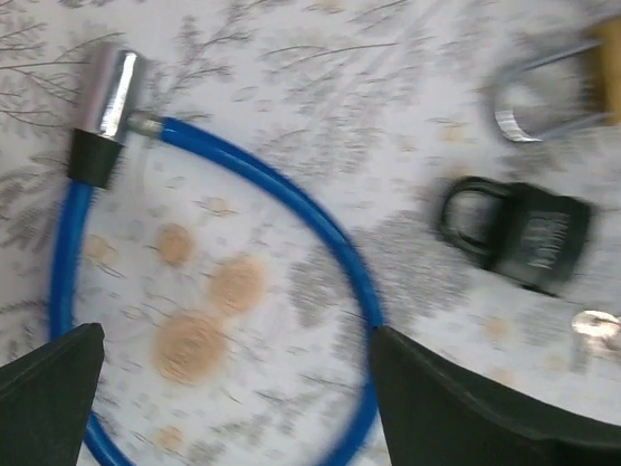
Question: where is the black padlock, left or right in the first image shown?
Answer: right

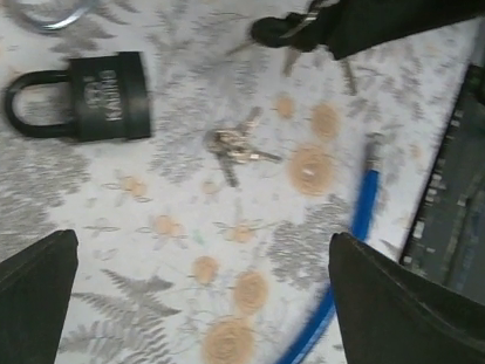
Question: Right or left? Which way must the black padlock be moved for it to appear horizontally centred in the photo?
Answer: right

